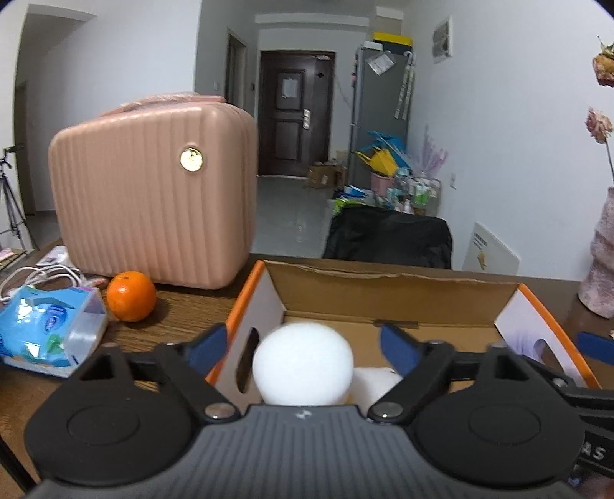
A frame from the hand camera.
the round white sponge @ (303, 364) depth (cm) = 15
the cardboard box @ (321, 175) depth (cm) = 397
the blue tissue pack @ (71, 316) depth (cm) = 21
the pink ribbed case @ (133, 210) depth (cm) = 30
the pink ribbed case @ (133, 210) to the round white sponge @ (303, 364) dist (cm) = 28
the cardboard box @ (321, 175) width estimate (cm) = 42
